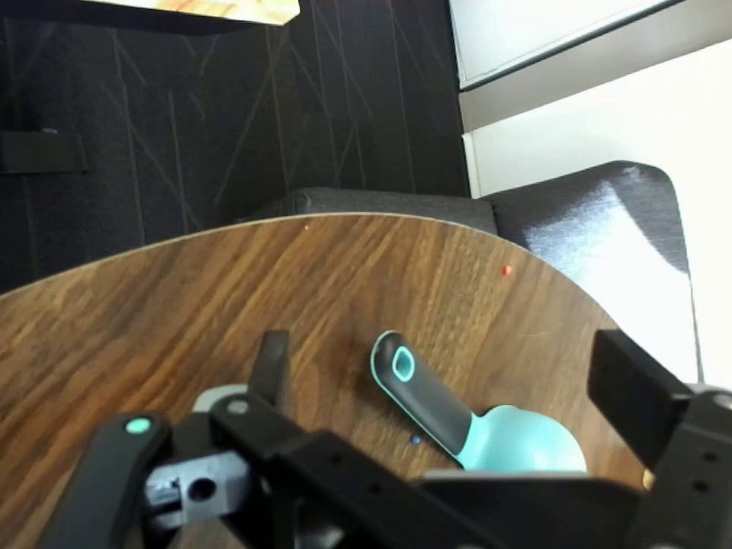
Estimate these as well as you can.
Prompt: Find the distance between the cup at 521,444 and the camera.
Response: 25.1 centimetres

Prompt: Does the gap between the lens and the spot at pixel 726,146 exceed 60 centimetres?
Response: yep

Prompt: what depth is the spot at pixel 624,25 at
Response: 161.5 centimetres

